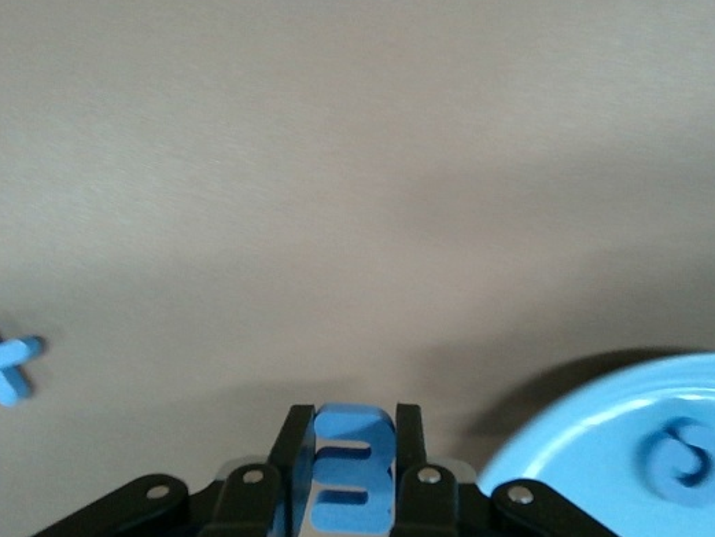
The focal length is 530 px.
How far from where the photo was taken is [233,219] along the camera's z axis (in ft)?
0.688

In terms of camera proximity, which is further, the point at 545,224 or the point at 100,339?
the point at 100,339

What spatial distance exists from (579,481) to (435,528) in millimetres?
139

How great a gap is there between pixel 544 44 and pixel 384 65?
59 millimetres

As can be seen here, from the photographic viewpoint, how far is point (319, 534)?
228 mm

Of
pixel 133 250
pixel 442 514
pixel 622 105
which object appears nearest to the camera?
pixel 442 514

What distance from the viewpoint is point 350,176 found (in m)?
0.203

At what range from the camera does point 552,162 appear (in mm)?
194

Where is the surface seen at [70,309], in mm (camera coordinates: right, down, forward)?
(-117, 17, 223)

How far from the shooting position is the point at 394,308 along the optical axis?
0.687ft

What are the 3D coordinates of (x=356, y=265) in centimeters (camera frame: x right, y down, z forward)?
(0.0, -0.1, 20.8)

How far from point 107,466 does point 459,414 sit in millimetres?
150

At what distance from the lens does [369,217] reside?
0.671 feet

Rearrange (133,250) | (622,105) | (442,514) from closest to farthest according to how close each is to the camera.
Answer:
(442,514)
(622,105)
(133,250)

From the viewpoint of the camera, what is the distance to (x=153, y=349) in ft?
0.728

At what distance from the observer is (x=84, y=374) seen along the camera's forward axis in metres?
0.227

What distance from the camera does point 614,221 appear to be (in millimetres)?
195

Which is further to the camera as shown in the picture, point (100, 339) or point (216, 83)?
point (100, 339)

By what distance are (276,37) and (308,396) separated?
0.459ft

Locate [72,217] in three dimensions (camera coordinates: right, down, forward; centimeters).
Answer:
(-11.3, -2.0, 21.6)

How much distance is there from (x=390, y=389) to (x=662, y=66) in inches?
6.27

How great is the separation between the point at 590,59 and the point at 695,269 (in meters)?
0.089
